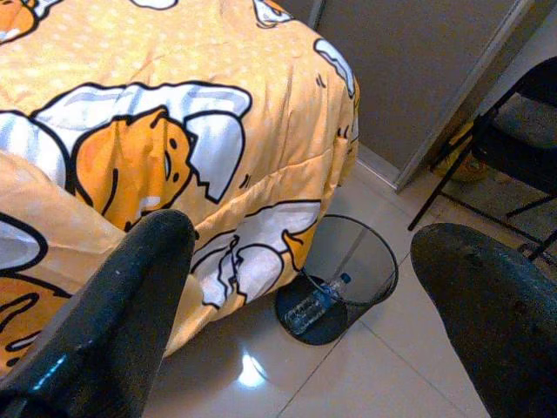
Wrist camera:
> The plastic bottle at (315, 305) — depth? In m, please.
Maybe 0.890 m.
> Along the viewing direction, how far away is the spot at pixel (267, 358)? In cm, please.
Roughly 83.5 cm.
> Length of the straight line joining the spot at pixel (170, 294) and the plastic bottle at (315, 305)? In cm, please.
Around 84.5 cm, point to point.
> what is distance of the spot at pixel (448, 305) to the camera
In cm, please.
8.8 cm, roughly.
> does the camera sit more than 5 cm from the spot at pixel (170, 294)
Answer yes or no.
Yes
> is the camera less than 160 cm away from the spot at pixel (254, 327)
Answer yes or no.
Yes
